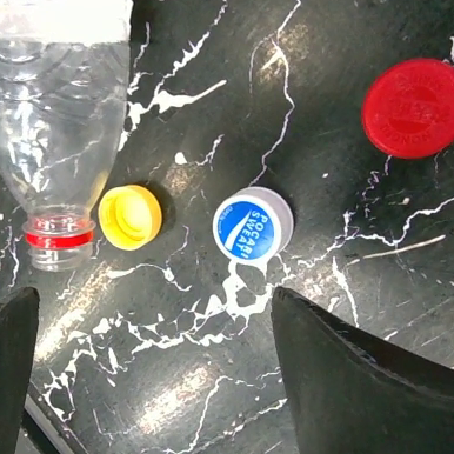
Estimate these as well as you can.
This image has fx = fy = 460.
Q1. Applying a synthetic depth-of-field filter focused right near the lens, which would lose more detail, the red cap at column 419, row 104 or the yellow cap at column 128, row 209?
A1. the yellow cap

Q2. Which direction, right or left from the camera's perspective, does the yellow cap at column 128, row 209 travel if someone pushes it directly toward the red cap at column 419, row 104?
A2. right

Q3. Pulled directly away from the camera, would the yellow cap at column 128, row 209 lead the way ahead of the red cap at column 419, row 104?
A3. yes

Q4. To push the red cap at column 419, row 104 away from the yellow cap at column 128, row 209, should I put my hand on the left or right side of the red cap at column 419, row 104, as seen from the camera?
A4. left

